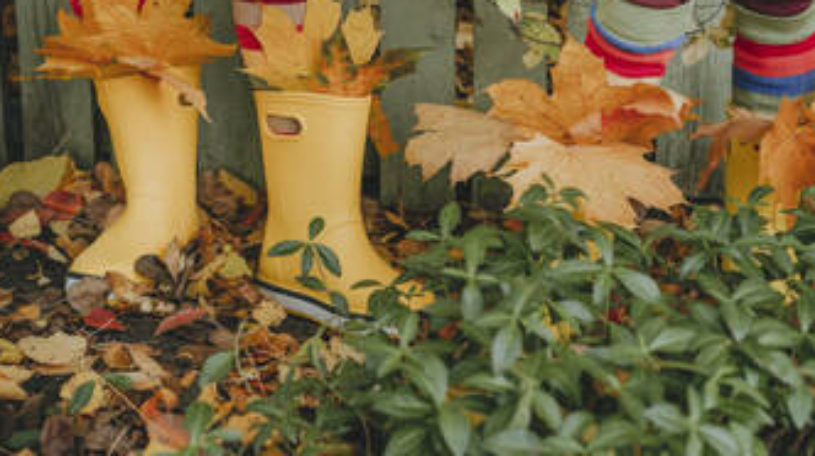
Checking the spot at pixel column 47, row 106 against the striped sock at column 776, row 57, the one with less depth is the striped sock at column 776, row 57.
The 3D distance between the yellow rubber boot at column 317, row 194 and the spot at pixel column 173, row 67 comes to 0.19m.
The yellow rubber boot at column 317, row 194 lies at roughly 1.55m from the camera.
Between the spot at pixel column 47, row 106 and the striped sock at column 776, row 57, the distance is 0.86m.
